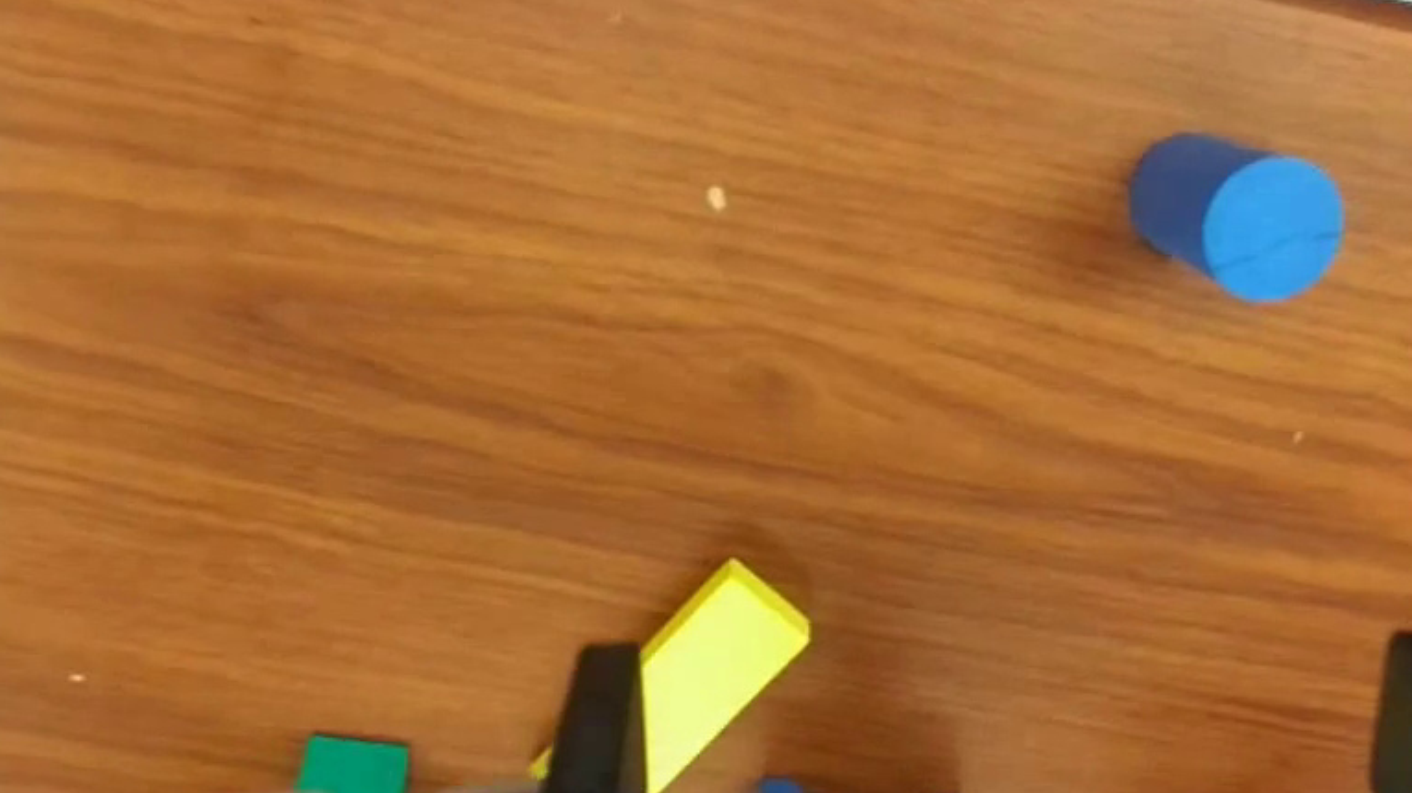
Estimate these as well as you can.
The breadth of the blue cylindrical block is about 0.028 meters.
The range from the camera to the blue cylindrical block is 0.289 meters.
